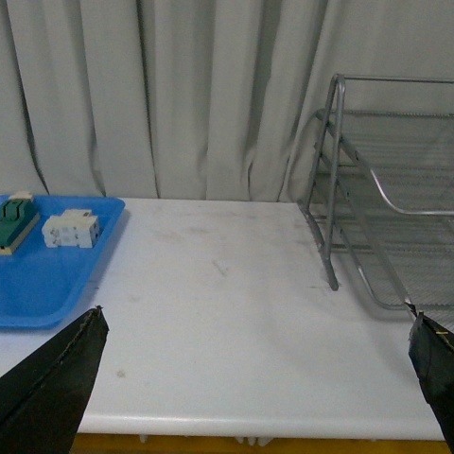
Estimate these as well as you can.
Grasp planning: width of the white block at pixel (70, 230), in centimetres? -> approx. 8.4 cm
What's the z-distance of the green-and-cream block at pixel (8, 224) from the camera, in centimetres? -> approx. 58.0 cm
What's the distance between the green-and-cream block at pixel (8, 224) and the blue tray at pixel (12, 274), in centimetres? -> approx. 9.4 cm
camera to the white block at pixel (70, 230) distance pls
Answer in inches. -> approx. 22.3 in
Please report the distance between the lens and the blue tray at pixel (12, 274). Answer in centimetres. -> approx. 52.9 cm
